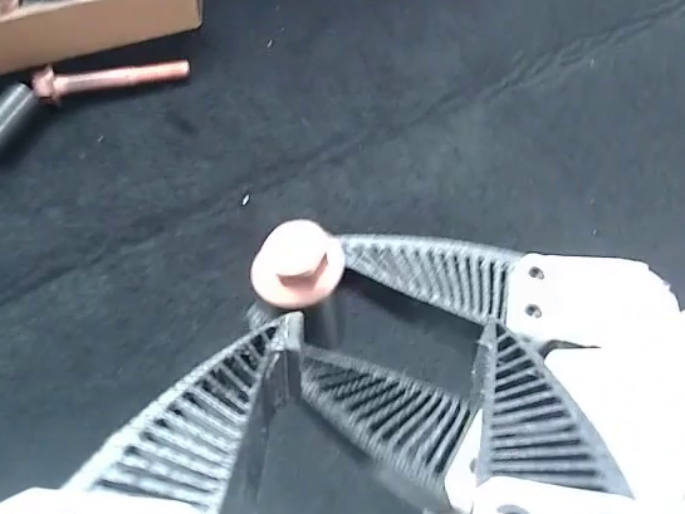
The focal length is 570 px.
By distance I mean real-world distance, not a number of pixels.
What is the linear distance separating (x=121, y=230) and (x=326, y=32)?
17.0 centimetres

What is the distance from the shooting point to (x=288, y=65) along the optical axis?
1.086 feet

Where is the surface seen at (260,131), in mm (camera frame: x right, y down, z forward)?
(-45, -69, 313)

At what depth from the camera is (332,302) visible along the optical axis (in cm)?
14.4

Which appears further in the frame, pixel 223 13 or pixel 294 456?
pixel 223 13

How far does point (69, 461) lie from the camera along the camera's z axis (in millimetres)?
243

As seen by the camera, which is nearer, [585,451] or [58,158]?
[585,451]

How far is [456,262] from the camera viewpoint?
6.07 inches

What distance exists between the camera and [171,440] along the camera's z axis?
9.3 cm

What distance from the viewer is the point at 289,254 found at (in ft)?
0.45

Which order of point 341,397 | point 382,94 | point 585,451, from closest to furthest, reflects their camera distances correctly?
1. point 585,451
2. point 341,397
3. point 382,94

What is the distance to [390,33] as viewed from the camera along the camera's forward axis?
35.1cm

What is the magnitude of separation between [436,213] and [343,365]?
185 mm

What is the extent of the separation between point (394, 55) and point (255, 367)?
277mm

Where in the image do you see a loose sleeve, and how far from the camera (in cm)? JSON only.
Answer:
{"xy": [4, 117], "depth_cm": 27.9}

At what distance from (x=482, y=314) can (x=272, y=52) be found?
24.4cm

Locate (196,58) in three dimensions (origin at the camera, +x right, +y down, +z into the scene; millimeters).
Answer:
(-82, -112, 323)

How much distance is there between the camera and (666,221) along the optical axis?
0.33 m
